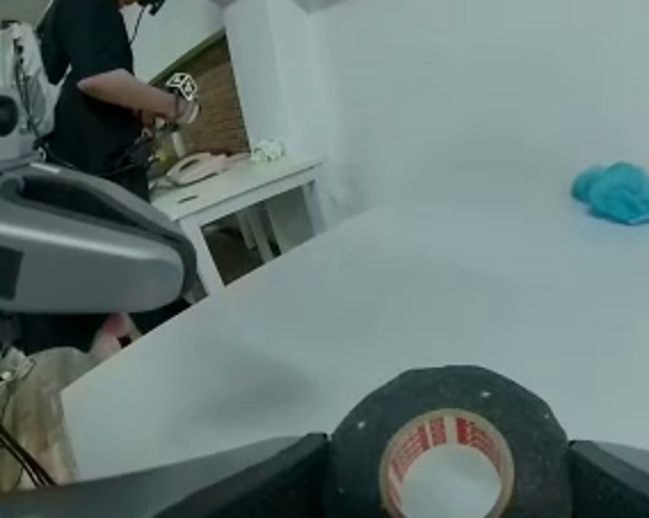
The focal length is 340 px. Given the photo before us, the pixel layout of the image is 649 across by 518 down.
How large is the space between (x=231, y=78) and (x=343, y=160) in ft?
3.306

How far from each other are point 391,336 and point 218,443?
186 millimetres

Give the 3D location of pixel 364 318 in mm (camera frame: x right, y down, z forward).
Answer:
(42, 65, 376)

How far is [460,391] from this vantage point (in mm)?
95

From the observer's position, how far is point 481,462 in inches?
7.61

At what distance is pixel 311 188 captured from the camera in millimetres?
1328

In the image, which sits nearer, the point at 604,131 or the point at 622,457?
the point at 622,457

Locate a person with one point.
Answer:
(110, 44)

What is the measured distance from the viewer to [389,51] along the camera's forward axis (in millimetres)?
1091

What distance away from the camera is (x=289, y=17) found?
128.6cm

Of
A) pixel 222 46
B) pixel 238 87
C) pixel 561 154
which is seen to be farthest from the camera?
pixel 222 46

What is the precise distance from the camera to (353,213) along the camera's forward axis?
1.590 meters

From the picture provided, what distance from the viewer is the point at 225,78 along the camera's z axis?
2039 millimetres

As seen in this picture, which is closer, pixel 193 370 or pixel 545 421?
pixel 545 421

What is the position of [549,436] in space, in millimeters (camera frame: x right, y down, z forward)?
(61, 52, 76)

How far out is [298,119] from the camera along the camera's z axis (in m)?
1.428

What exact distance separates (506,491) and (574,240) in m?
0.455

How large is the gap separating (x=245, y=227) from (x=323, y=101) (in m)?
1.009
